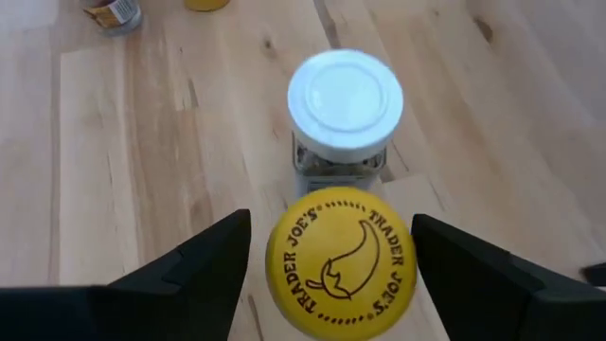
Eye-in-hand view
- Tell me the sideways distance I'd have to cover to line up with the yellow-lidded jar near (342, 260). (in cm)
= right: 0.1
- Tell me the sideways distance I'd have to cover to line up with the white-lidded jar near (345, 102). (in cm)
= right: 0.5
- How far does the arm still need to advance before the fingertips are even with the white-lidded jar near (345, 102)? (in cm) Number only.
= 2.2
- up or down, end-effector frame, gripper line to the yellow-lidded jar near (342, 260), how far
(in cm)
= down: 0.3
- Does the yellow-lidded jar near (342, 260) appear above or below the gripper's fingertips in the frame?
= below
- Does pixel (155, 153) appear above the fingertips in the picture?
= yes
